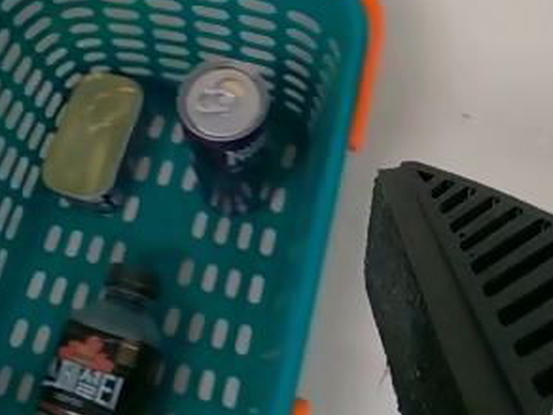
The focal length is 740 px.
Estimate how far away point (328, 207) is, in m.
0.36
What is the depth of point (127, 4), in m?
0.54
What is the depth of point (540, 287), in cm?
8.7
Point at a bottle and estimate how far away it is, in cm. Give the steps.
Pixel: (91, 404)
Opposite edges: (43, 379), (142, 414)
Size in the image = √((142 − 43)² + (414 − 379)²) = 105 px
Physical size ≈ 6.8 cm
Depth = focal length × physical size / size in the image = 740 × 6.8 / 105 = 47.9 cm
